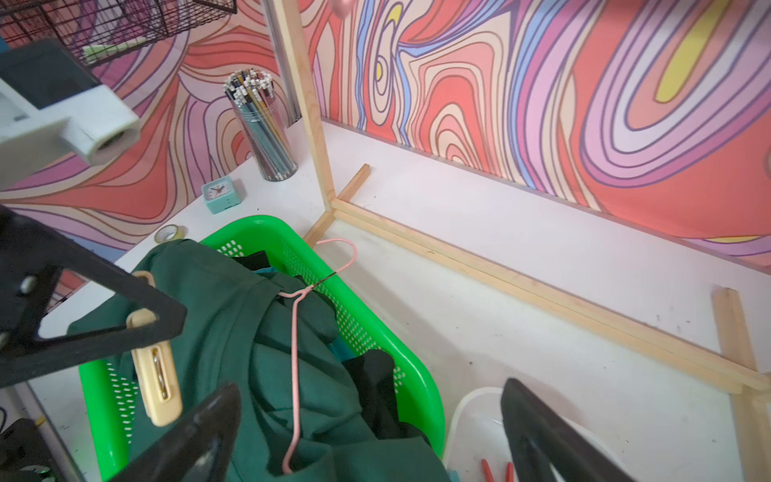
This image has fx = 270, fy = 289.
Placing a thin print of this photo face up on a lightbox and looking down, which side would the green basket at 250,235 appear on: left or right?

left

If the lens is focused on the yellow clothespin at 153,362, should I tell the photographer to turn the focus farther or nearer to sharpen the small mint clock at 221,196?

farther

